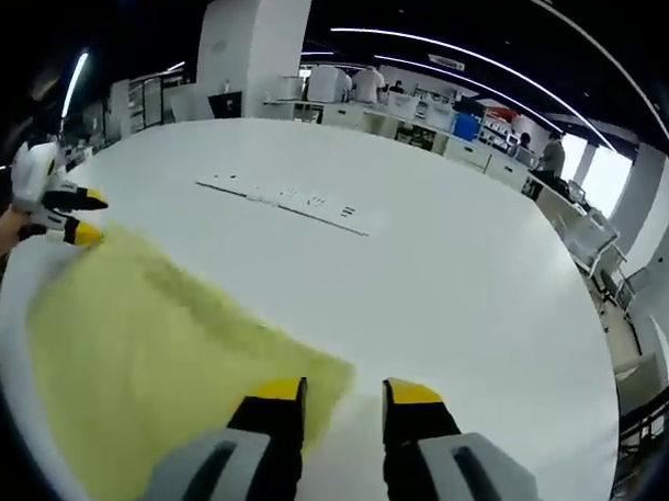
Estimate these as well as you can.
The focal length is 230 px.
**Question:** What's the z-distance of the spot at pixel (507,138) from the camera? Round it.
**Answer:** 3.38 meters

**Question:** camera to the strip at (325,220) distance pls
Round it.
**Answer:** 0.27 meters

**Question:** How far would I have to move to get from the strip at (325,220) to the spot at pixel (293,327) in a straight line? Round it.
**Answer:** 0.14 meters

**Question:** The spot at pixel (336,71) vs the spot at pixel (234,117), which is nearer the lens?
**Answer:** The spot at pixel (336,71)

